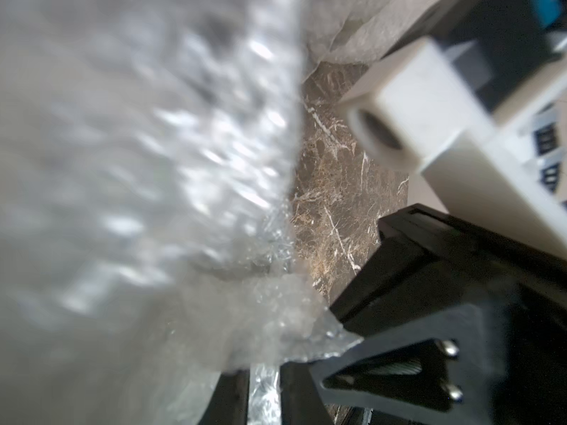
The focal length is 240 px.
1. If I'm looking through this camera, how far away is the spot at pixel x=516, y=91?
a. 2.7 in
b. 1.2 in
a
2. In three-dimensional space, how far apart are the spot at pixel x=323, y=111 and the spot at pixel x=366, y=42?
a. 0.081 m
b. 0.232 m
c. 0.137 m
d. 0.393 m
a
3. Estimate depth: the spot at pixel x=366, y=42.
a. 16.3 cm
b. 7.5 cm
a
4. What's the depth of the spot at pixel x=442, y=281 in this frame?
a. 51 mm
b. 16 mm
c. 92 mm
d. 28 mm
c
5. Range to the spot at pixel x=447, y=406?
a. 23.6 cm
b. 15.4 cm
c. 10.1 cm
c
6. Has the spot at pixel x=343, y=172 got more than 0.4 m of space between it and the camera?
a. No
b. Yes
a
